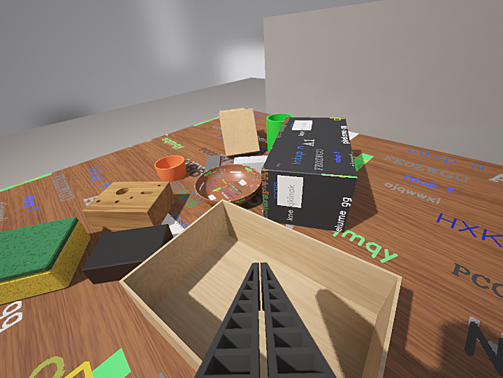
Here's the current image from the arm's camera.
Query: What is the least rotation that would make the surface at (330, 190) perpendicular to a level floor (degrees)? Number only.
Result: 0
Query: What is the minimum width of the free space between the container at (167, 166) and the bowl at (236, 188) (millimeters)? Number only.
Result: 47
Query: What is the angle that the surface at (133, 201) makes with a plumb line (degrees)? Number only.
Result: 88
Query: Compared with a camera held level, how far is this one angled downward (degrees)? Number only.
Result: 35
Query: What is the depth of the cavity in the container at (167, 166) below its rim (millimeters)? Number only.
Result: 19
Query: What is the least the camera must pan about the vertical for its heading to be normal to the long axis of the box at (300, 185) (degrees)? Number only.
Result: 74
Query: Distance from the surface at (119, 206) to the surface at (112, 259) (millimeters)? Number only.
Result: 69
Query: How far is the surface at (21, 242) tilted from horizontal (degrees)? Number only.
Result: 0
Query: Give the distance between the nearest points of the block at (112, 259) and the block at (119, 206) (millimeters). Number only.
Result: 13
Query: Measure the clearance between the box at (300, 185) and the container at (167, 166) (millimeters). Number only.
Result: 144
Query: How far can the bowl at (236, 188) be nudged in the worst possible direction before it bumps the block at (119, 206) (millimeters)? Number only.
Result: 30
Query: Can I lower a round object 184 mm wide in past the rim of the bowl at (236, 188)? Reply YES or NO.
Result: NO
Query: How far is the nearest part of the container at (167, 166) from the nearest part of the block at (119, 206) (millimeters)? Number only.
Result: 42
